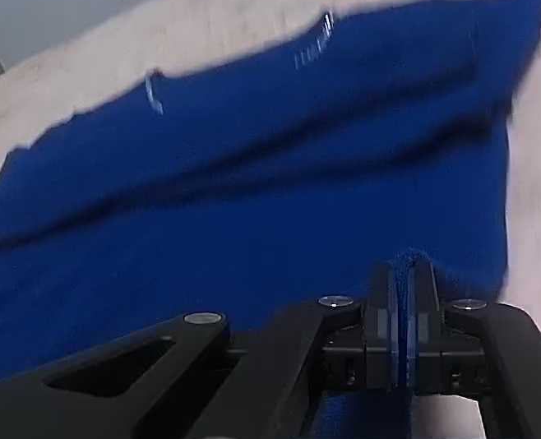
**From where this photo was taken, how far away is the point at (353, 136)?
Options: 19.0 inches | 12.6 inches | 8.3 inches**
12.6 inches

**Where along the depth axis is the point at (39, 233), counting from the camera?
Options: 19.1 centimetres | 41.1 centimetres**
41.1 centimetres

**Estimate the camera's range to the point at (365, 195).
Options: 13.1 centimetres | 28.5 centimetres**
28.5 centimetres

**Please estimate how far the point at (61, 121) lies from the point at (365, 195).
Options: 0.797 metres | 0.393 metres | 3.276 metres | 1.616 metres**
0.393 metres

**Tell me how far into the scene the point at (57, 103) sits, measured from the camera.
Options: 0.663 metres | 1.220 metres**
0.663 metres

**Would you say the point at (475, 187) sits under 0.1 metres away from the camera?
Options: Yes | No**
No

